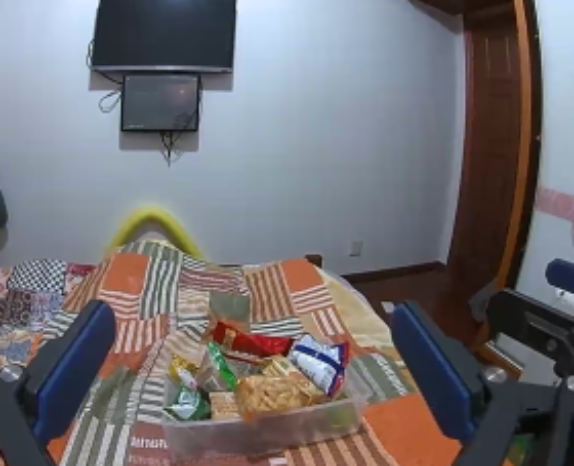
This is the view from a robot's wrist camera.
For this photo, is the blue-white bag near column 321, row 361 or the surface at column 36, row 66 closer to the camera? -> the blue-white bag near column 321, row 361
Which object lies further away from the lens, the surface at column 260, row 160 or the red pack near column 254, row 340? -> the surface at column 260, row 160
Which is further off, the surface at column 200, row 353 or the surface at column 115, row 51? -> the surface at column 115, row 51
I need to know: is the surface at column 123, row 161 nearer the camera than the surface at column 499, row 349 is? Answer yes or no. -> no
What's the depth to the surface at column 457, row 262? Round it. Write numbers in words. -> two hundred thirty centimetres
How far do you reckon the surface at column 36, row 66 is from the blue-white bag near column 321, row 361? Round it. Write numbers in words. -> one hundred eighty-four centimetres
